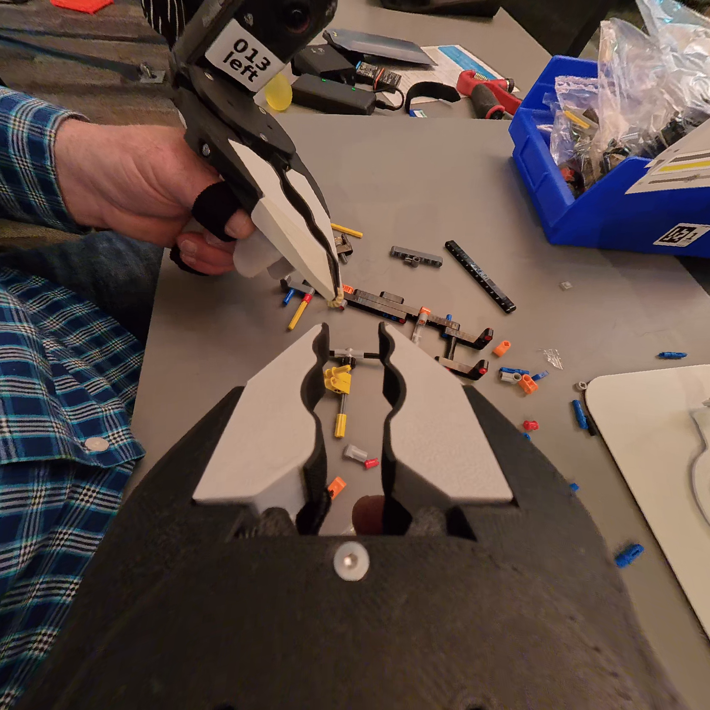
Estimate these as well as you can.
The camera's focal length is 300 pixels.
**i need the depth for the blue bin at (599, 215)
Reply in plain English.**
The camera depth at the blue bin at (599, 215) is 30cm.

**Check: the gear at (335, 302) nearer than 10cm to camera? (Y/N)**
N

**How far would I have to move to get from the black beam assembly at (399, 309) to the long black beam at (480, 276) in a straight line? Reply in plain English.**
The direct distance between the black beam assembly at (399, 309) and the long black beam at (480, 276) works out to 10cm.

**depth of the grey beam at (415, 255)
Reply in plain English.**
The z-distance from the camera to the grey beam at (415, 255) is 31cm.

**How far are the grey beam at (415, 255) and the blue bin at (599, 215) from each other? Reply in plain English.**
From the grey beam at (415, 255) to the blue bin at (599, 215) it is 19cm.

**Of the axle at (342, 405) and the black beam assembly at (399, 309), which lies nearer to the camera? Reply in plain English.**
Of the axle at (342, 405) and the black beam assembly at (399, 309), the camera is closer to the axle.

